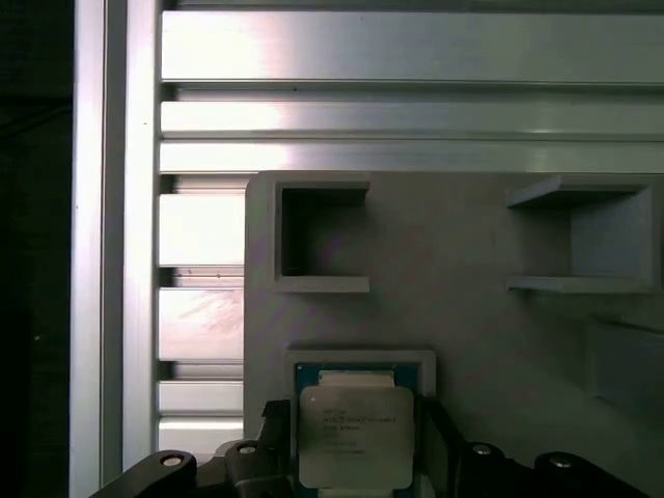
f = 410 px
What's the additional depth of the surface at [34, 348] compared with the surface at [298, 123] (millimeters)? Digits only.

824

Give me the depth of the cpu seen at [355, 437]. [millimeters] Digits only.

148

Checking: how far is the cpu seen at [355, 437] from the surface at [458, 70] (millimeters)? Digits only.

157

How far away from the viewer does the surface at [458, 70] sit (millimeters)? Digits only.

179

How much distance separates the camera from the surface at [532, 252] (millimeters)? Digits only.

171

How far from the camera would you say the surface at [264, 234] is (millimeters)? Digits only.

172

